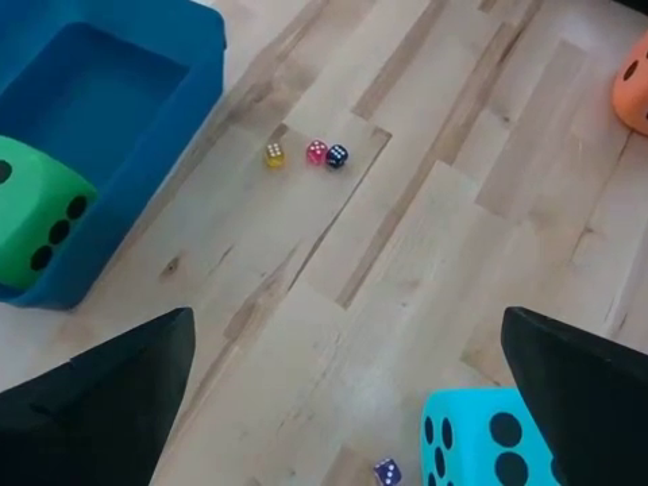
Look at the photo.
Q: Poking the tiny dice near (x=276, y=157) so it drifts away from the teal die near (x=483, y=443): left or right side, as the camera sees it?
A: right
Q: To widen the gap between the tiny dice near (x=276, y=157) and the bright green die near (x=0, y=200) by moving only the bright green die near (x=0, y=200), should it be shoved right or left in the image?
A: left
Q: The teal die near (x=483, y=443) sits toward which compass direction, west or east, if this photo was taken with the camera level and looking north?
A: east
